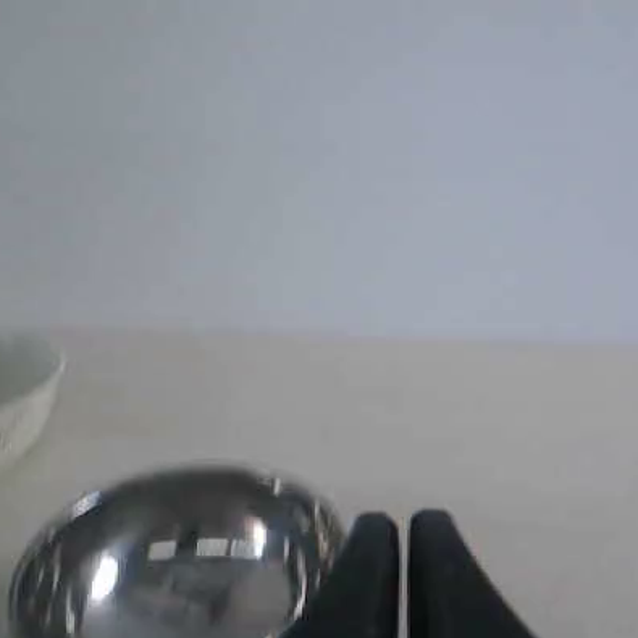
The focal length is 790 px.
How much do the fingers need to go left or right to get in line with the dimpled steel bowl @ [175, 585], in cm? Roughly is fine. left 10 cm
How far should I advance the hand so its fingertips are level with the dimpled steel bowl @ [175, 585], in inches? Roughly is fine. ~8 in
